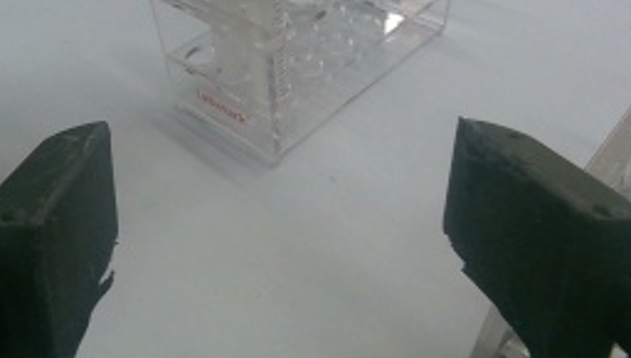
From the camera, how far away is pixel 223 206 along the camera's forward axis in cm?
24.4

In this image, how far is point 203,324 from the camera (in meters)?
0.204

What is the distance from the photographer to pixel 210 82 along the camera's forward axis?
10.14 inches

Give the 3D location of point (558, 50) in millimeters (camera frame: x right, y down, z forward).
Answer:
(138, -74, 326)

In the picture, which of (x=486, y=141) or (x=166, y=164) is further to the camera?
(x=166, y=164)

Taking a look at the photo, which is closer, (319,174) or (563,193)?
(563,193)

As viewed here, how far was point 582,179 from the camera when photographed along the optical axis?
85 millimetres

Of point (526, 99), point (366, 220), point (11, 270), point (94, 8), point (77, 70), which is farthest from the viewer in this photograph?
point (94, 8)

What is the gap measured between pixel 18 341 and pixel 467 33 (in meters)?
0.321

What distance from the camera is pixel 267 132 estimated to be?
0.815ft

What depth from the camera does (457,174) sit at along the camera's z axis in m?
0.102

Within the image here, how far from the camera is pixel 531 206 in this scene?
84 mm

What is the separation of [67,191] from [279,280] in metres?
0.148

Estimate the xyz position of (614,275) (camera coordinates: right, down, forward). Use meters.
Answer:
(0.040, 0.013, 0.078)

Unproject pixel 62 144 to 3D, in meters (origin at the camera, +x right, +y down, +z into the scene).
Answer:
(-0.044, -0.006, 0.089)

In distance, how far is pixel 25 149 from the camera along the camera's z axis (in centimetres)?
27.0

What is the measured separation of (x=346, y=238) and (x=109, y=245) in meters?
0.147

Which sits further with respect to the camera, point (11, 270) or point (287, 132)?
point (287, 132)

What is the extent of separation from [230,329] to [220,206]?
0.203 ft

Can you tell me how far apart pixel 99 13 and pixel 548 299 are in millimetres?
367

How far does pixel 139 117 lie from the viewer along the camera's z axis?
288mm

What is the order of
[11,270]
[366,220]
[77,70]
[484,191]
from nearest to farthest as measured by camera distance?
1. [11,270]
2. [484,191]
3. [366,220]
4. [77,70]

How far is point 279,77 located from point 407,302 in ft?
0.345
